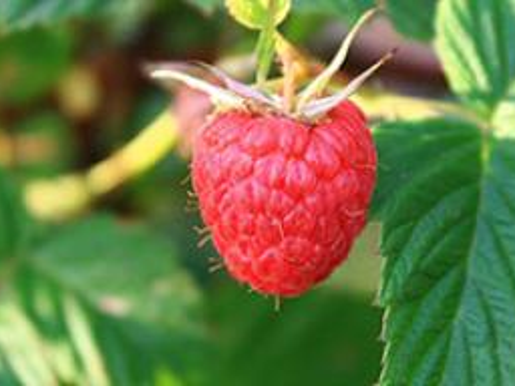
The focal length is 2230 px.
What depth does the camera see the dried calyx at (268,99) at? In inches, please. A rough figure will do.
About 9 inches from the camera.
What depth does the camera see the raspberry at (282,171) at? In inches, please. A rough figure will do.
About 9 inches from the camera.
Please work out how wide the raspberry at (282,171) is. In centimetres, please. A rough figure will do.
Maybe 2 centimetres.
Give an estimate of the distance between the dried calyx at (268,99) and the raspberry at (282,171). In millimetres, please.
Estimated: 8 millimetres.
